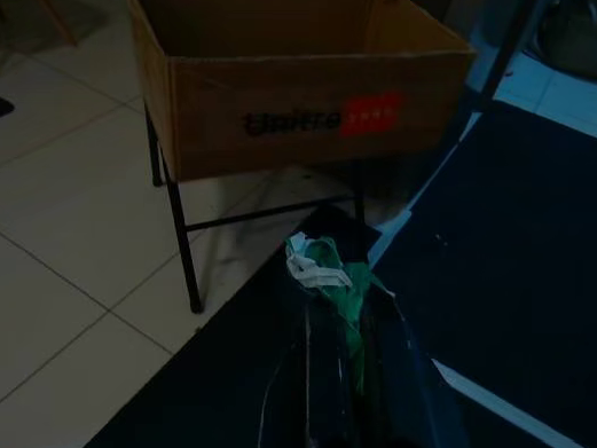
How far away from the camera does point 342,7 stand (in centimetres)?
85.6

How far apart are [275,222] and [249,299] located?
24.5 centimetres

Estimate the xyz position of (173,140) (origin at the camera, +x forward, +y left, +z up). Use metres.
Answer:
(0.583, 0.154, 0.103)

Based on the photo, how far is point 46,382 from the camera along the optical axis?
0.802 meters

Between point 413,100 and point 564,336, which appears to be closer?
point 413,100

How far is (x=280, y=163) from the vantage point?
66.6 centimetres

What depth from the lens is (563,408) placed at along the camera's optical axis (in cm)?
85.5

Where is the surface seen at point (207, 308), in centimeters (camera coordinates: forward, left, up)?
(93.6, 18.0, -17.0)

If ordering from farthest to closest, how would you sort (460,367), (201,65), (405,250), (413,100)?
1. (405,250)
2. (460,367)
3. (413,100)
4. (201,65)

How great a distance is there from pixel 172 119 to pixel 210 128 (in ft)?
0.153

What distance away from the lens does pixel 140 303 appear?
932 mm

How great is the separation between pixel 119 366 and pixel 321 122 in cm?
55.9

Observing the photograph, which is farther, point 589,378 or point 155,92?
point 589,378

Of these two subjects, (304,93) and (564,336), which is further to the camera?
(564,336)

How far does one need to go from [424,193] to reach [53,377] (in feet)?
3.181

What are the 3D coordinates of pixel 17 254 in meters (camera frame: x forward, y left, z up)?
(0.988, 0.586, -0.065)

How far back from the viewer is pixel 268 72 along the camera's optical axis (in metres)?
0.555

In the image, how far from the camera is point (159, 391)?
797 millimetres

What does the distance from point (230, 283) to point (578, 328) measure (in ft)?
2.484

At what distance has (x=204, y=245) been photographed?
3.474 feet

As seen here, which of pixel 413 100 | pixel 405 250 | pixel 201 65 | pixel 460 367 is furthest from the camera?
pixel 405 250

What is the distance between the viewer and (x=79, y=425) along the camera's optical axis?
753 millimetres

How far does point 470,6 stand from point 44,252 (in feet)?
3.236
